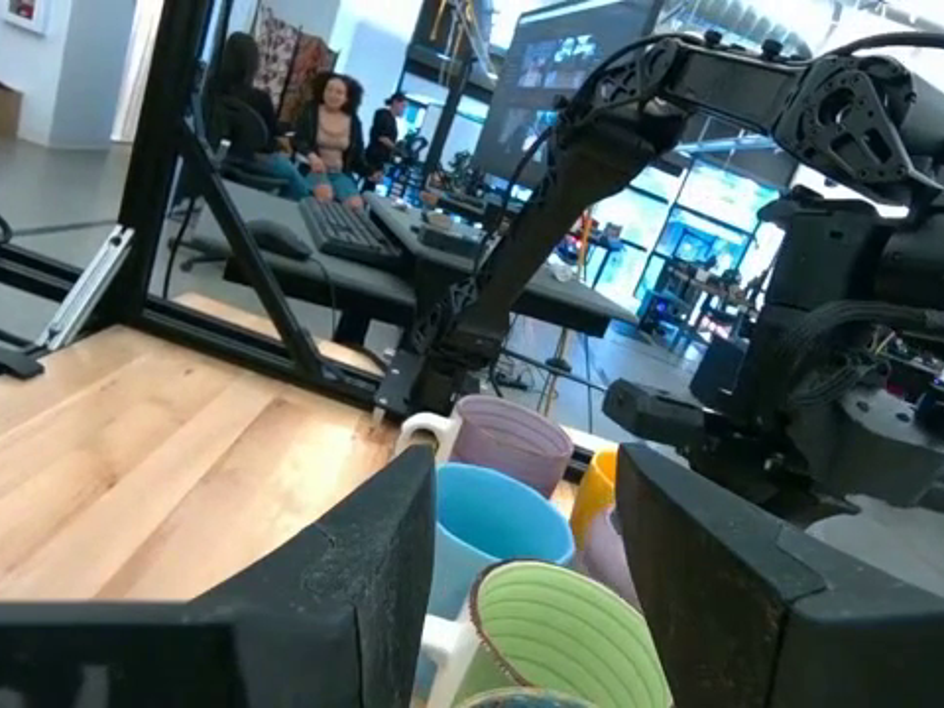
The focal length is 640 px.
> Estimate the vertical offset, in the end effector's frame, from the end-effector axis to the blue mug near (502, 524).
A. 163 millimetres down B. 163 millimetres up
A
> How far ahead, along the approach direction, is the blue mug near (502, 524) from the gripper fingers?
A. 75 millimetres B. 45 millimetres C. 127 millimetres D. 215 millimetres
D
